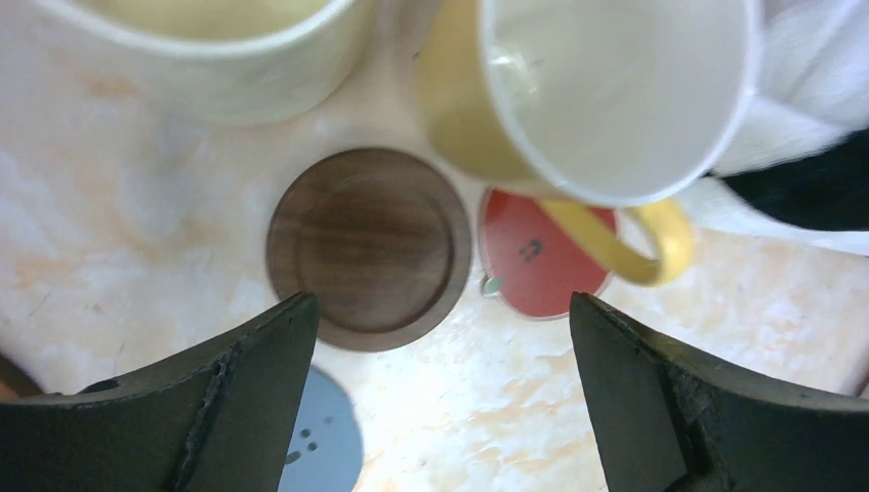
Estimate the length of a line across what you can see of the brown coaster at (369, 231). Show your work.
Real size ≈ 8.8 cm
Opposite edges: (300, 176), (442, 318)
Size in the image = √((442 − 300)² + (318 − 176)²) = 201 px
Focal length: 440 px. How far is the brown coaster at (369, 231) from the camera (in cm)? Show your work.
Distance from the camera = focal length × real size / size in the image = 440 × 8.8 / 201 = 19.3 cm
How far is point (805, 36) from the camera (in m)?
0.15
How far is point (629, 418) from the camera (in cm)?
10.2
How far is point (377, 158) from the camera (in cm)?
18.7
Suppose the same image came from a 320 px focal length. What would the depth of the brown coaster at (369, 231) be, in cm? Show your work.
Distance from the camera = focal length × real size / size in the image = 320 × 8.8 / 201 = 14.0 cm
